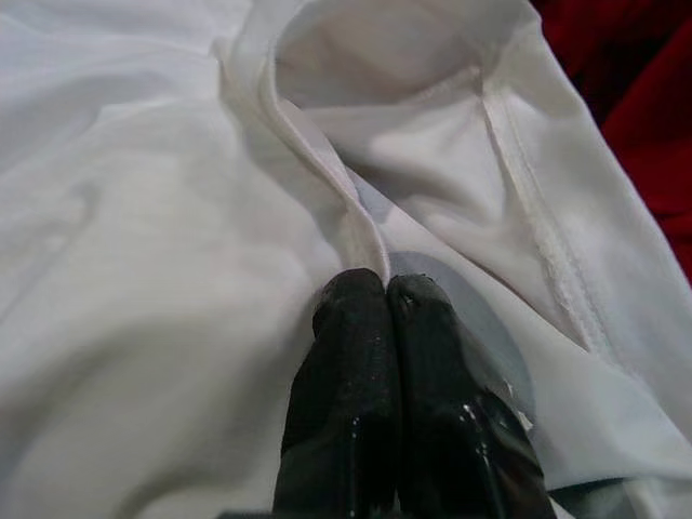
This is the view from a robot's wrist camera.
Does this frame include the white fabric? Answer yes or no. Yes
